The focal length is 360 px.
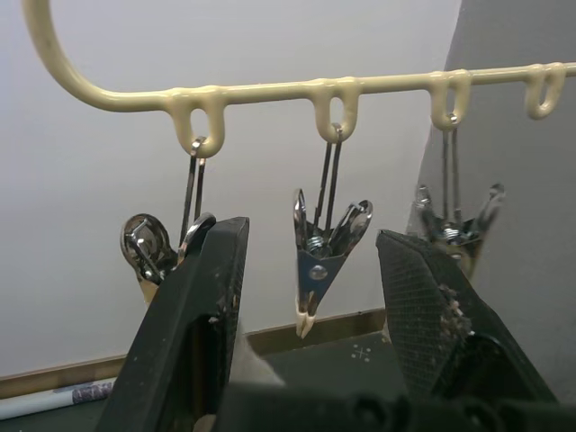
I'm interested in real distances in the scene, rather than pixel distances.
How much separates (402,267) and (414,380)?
0.03 metres

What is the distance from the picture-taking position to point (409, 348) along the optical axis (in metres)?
0.08

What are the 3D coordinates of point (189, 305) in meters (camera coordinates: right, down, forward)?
(-0.018, 0.016, 0.064)

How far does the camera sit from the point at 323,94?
0.567 ft

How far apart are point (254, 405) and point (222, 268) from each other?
3.1cm

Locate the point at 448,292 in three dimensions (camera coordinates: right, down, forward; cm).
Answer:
(3.1, 1.5, 6.9)

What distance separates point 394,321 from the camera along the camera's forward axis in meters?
0.09

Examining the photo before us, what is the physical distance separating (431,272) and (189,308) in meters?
0.05

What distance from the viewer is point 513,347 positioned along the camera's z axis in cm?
6.2

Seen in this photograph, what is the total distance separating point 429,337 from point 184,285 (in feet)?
0.16

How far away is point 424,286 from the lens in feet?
0.24

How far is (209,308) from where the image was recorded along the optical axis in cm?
6.3

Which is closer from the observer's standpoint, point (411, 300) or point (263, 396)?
point (263, 396)

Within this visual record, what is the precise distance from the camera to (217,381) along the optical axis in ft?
0.21

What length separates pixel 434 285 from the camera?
71 millimetres

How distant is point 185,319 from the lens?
2.43 inches

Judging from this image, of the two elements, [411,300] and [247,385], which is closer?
[247,385]

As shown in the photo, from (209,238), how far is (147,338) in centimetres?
2.7

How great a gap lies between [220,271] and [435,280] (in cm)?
4.3

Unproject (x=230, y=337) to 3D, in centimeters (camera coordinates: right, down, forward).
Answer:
(-1.0, 2.2, 6.4)
